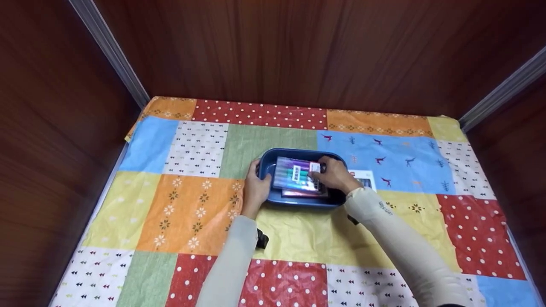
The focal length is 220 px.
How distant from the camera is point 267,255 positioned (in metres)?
0.564

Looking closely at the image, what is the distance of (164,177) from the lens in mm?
662

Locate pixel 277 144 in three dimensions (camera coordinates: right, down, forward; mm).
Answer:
(29, -37, 737)

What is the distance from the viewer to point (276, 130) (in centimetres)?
76.8

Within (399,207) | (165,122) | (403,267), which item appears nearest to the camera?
(403,267)

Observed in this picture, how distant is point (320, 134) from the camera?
0.765 m

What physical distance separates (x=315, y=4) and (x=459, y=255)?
0.721 metres

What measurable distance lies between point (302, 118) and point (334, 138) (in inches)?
5.25

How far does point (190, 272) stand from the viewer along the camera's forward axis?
543mm

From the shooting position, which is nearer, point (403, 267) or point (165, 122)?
point (403, 267)

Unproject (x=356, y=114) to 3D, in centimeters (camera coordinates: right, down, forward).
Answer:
(31.8, -14.7, 81.5)

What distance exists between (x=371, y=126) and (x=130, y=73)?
2.716 feet

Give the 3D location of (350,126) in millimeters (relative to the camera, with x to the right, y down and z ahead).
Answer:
(288, -101, 789)

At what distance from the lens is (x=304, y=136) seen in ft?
2.492

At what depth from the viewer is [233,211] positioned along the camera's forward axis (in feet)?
2.023

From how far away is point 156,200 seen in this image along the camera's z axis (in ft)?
2.059

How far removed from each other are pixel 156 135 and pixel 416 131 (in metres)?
0.877

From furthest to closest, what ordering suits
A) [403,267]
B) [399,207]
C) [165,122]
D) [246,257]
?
[165,122] → [399,207] → [246,257] → [403,267]

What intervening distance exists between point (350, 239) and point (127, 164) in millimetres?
672

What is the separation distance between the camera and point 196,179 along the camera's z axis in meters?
0.665

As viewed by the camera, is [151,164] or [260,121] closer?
[151,164]

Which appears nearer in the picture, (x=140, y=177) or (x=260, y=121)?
(x=140, y=177)

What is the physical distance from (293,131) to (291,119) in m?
0.055
